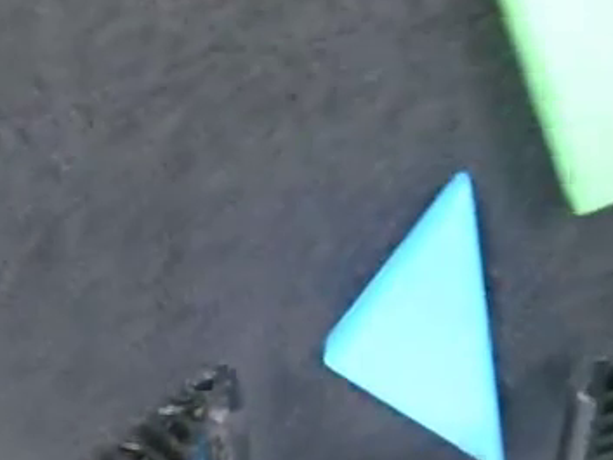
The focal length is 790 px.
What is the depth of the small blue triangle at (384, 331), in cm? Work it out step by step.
Physical span ≈ 2.5 cm
Edge pixels: (328, 338), (486, 319)
Span in pixels = √((486 − 328)² + (338 − 319)²) = 159 px
Depth = focal length × physical span ÷ span in pixels = 790 × 2.5 ÷ 159 = 12.4 cm
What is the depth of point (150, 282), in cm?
12.2
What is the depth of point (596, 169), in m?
0.10
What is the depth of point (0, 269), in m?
0.12
